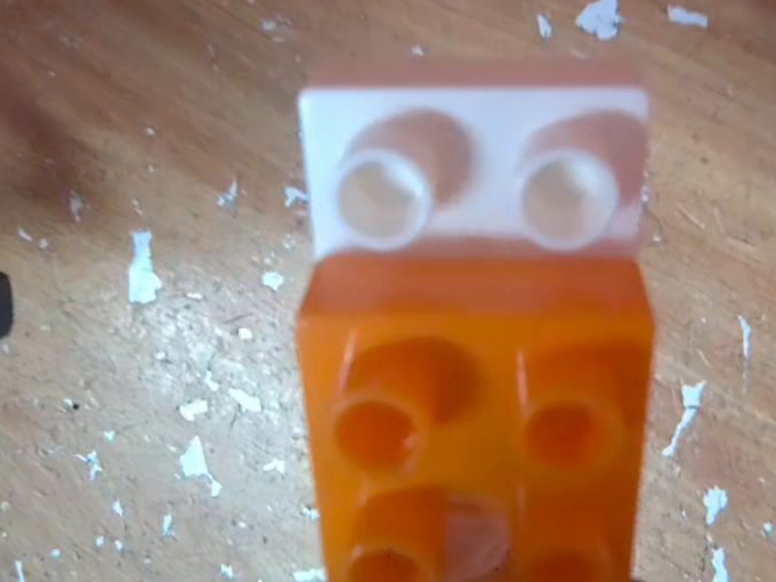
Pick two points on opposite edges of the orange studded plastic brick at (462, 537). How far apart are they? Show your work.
Real size ≈ 3.1 cm
Endpoints: (322, 536), (632, 539)
Size in pixels = √((632 − 322)² + (539 − 536)²) = 310 px
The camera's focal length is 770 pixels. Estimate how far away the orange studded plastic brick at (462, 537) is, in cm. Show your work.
Distance = focal length × real size / size in pixels = 770 × 3.1 / 310 = 7.7 cm
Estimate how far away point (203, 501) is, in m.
0.223
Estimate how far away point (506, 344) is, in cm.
7.1
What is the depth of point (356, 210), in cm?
7.4
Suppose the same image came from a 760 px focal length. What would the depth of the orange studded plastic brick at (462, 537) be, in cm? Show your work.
Distance = focal length × real size / size in pixels = 760 × 3.1 / 310 = 7.6 cm
